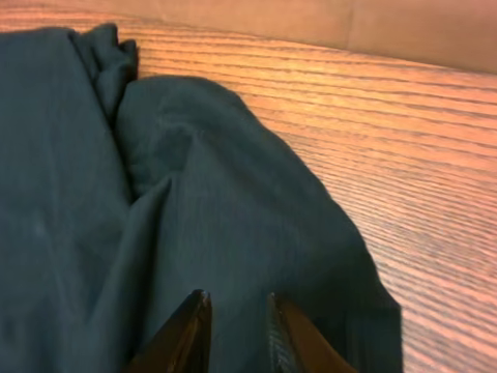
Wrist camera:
[INFO] distance camera to the dark fabric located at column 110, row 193: 21 cm
[INFO] the dark fabric L/R of the fingertips: left
